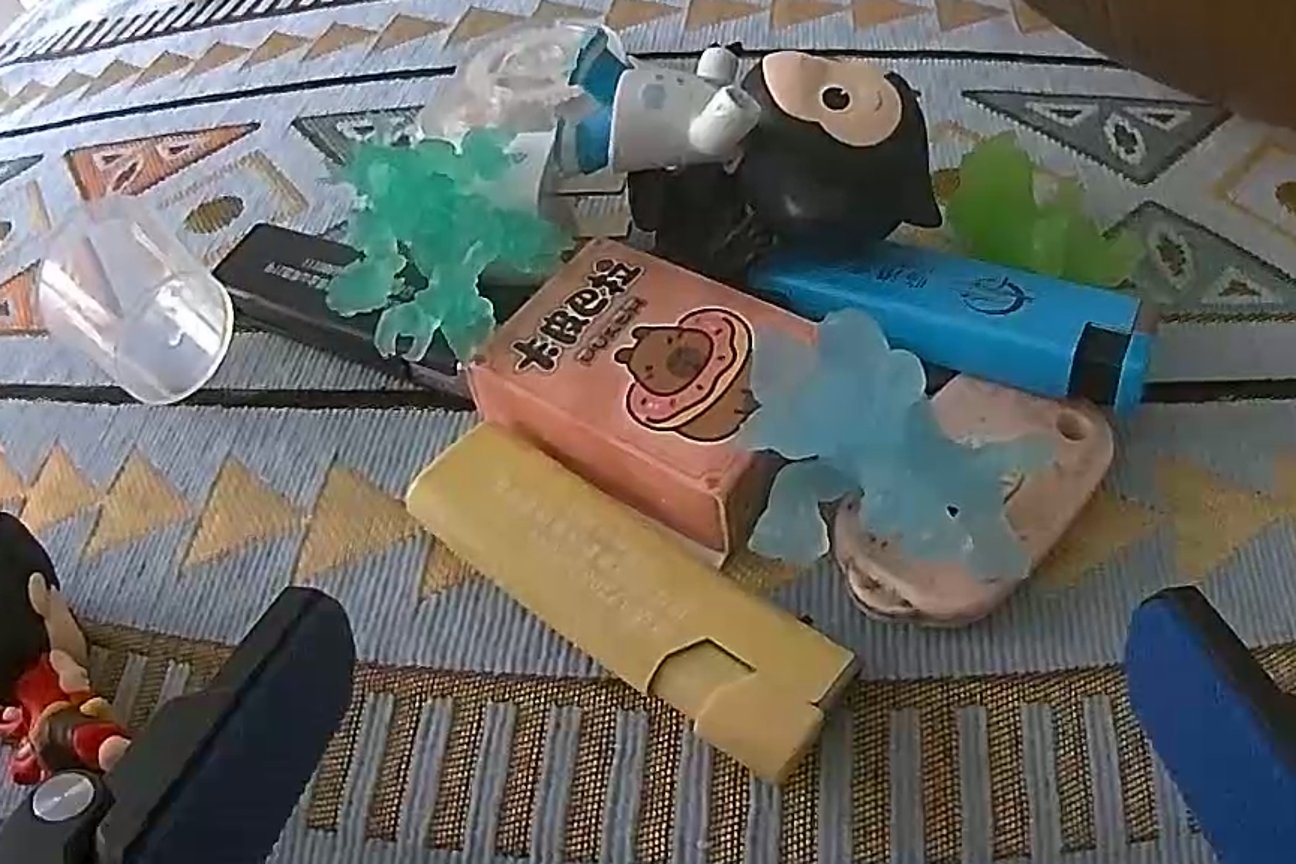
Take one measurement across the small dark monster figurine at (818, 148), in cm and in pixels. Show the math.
Real size ≈ 5.6 cm
Opposite edges: (630, 198), (924, 121)
Apparent size = √((924 - 630)² + (198 - 121)²) = 304 px
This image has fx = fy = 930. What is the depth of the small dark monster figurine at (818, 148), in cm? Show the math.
Depth = focal length × real size / apparent size = 930 × 5.6 / 304 = 17.1 cm
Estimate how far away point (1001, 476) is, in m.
0.142
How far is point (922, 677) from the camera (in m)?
0.135
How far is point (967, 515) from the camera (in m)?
0.131
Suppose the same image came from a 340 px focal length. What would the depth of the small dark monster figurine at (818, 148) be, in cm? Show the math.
Depth = focal length × real size / apparent size = 340 × 5.6 / 304 = 6.3 cm
